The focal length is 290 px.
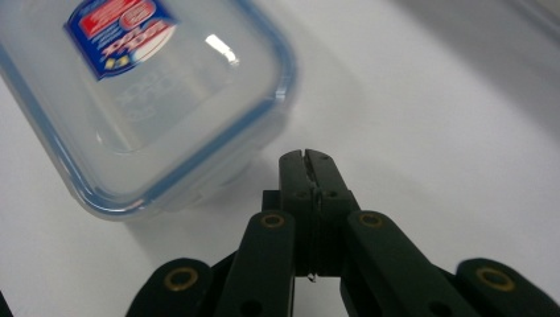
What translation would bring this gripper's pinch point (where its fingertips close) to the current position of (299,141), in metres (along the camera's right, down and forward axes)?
(0.001, -0.015, 0.037)

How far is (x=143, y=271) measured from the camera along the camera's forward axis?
14.3 cm

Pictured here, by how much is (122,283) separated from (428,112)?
0.582ft

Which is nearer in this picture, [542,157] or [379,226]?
[379,226]

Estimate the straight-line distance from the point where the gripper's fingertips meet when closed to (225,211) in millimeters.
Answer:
53

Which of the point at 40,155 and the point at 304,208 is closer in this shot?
the point at 304,208

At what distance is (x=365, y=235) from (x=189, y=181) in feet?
0.200

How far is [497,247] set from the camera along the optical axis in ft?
0.434

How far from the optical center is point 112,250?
0.146 metres

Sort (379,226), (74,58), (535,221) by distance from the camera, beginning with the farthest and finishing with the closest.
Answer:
(535,221) → (74,58) → (379,226)

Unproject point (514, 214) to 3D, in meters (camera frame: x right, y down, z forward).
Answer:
(0.111, 0.027, 0.134)

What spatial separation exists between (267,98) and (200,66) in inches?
1.07

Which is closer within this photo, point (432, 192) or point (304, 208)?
point (304, 208)

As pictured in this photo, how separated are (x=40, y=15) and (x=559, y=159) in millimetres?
237

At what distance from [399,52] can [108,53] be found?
0.452ft

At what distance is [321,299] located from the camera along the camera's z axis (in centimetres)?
13.4

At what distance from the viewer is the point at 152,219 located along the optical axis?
5.80 inches

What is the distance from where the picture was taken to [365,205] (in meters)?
0.141

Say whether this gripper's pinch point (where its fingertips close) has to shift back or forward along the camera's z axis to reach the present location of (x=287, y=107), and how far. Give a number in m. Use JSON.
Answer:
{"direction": "forward", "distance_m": 0.040}

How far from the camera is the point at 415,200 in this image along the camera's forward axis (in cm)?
13.9

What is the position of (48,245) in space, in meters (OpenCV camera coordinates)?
(-0.120, 0.045, 0.148)

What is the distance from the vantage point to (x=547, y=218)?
0.133 meters

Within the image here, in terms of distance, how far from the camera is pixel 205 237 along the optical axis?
0.144m

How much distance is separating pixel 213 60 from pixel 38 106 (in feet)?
0.221

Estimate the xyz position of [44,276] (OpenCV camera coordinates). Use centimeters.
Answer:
(-12.0, 6.0, 14.5)

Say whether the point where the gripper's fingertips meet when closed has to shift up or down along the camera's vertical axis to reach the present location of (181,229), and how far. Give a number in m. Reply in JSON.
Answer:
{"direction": "down", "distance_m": 0.029}

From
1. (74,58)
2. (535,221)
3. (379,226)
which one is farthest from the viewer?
(535,221)
